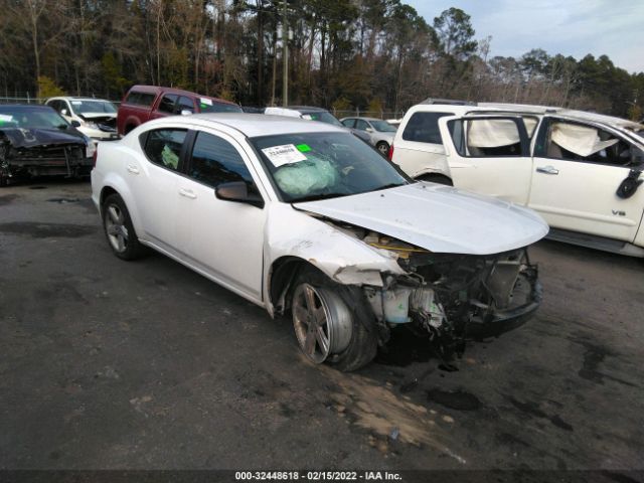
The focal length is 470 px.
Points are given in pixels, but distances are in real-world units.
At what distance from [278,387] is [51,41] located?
37.3 metres

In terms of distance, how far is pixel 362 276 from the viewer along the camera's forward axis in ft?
9.18

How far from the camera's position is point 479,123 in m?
6.61

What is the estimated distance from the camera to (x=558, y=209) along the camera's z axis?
236 inches

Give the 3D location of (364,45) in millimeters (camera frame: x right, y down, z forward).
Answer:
(5061, -23163, 55969)

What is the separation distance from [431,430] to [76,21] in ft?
129

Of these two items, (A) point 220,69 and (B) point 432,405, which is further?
(A) point 220,69

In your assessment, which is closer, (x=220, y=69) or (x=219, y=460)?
(x=219, y=460)

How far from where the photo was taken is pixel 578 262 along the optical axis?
5.88 meters

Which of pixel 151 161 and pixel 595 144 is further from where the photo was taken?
pixel 595 144

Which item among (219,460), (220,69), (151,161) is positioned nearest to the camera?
(219,460)

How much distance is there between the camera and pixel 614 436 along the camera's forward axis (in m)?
2.68

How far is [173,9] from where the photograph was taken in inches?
1347

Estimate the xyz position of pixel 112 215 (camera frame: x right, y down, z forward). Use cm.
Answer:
(-230, -28, 518)

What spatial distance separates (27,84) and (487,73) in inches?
1977

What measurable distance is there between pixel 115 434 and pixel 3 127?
8800mm

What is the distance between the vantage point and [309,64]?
158 feet

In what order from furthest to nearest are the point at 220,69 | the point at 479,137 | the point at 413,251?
1. the point at 220,69
2. the point at 479,137
3. the point at 413,251

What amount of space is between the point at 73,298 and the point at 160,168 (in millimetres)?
1395

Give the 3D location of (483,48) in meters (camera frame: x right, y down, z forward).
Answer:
(20.82, -24.84, 60.97)

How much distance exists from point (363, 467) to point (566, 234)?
4.79 m

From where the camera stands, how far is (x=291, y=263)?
326 centimetres

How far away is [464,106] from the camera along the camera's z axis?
723 cm
